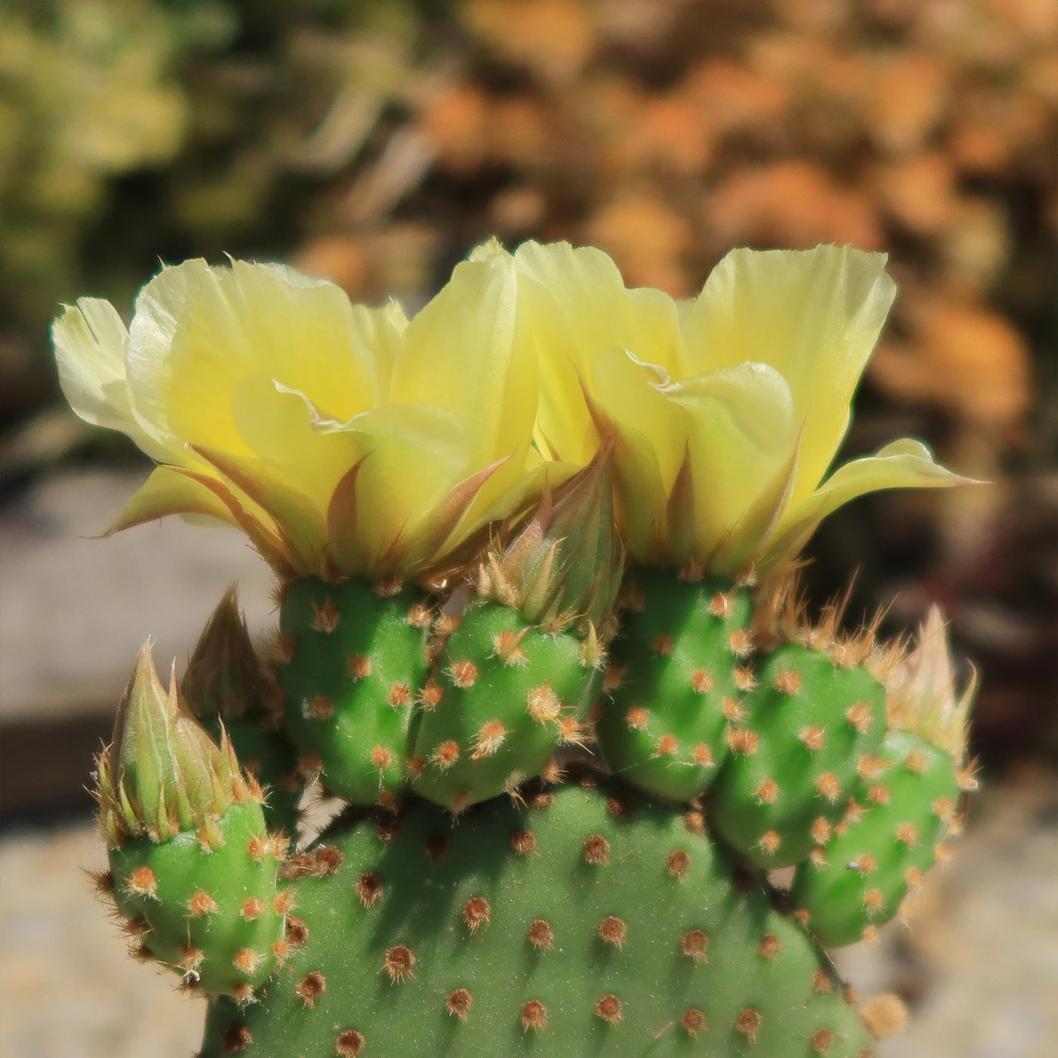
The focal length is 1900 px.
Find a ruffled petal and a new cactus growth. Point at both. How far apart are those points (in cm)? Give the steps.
Ruffled petal: pixel (475, 365), depth ≈ 27.6 cm
New cactus growth: pixel (188, 844), depth ≈ 27.4 cm
Offset in the image plane ≈ 8.1 cm
Depth offset = 27.6 − 27.4 = 0.2 cm
Straight-line distance = √(offset in the image plane² + depth offset²) = √(8.1² + 0.2²) = 8.1 cm
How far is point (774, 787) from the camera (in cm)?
30.1
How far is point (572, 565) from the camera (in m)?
0.281
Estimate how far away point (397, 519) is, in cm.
28.3
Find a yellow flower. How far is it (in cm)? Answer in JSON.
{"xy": [315, 409], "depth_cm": 26.6}
